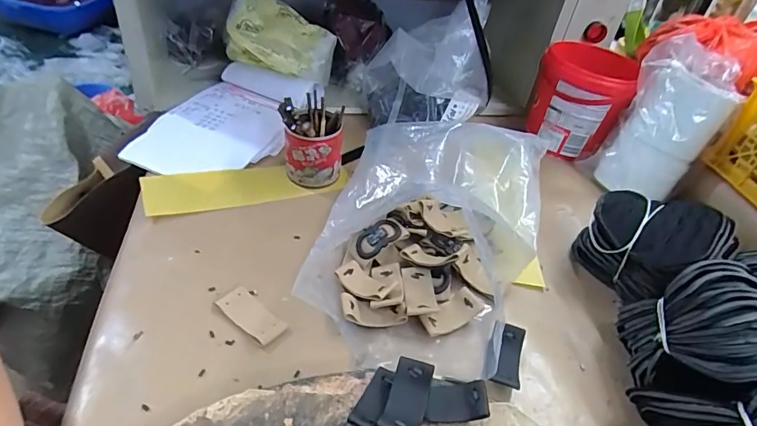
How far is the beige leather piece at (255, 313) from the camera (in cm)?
39.3
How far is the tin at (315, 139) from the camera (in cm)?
53.2
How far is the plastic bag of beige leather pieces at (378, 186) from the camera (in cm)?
46.6
